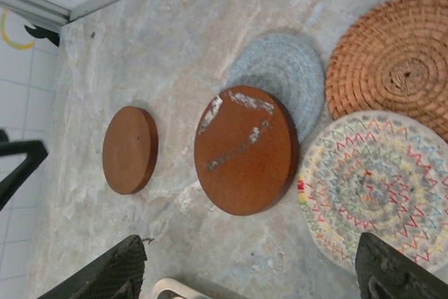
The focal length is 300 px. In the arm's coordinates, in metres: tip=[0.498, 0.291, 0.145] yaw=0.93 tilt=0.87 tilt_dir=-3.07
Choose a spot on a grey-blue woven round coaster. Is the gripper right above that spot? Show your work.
Grey-blue woven round coaster: pixel (283, 71)
Going straight down, the gripper lands at: (370, 218)
Error right in the image ≈ -0.060 m
Error up in the image ≈ 0.115 m
Image right, in the arm's axes = (cos(yaw), sin(yaw)) = (cos(0.93), sin(0.93)) = (0.598, 0.802)
Image up, in the arm's axes = (-sin(yaw), cos(yaw)) = (-0.802, 0.598)
Move = error right · image right + error up · image up = -0.060 · (0.598, 0.802) + 0.115 · (-0.802, 0.598) = (-0.128, 0.021) m
Goal = tip + move = (0.498, 0.291) + (-0.128, 0.021) = (0.370, 0.312) m
Distance to move = √((-0.128)² + 0.021²) = 0.130 m
Lined up (within 0.02 m)? 0.130 ≥ 0.02, so no
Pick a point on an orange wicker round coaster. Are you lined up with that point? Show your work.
Orange wicker round coaster: pixel (414, 63)
Going straight down, the gripper lands at: (370, 218)
Error right in the image ≈ 0.033 m
Error up in the image ≈ 0.097 m
Image right, in the arm's axes = (cos(yaw), sin(yaw)) = (cos(0.93), sin(0.93)) = (0.598, 0.802)
Image up, in the arm's axes = (-sin(yaw), cos(yaw)) = (-0.802, 0.598)
Move = error right · image right + error up · image up = 0.033 · (0.598, 0.802) + 0.097 · (-0.802, 0.598) = (-0.058, 0.084) m
Goal = tip + move = (0.498, 0.291) + (-0.058, 0.084) = (0.440, 0.375) m
Distance to move = √((-0.058)² + 0.084²) = 0.102 m
Lined up (within 0.02 m)? 0.102 ≥ 0.02, so no
